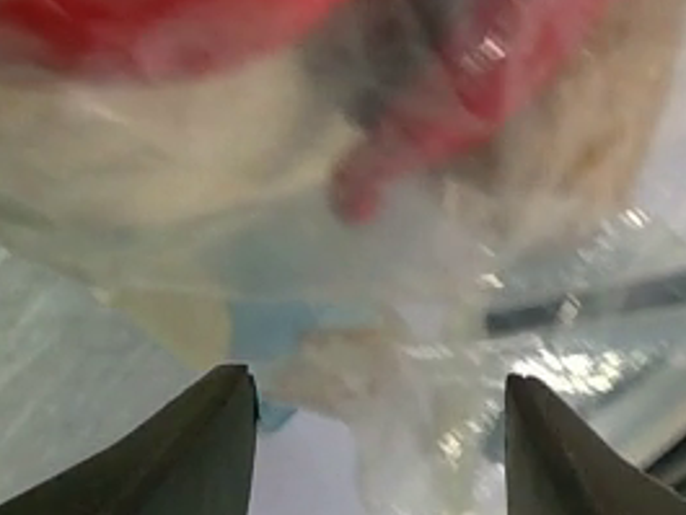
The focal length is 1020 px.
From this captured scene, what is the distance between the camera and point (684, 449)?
277 mm

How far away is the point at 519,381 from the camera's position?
0.449ft

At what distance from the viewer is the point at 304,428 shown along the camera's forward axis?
2.737 ft

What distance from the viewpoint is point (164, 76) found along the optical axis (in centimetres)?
11.6

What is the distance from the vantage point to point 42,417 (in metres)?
0.421

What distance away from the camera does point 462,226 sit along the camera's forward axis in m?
0.162

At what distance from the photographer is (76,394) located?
447 millimetres

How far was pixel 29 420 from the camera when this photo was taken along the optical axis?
40.8 centimetres
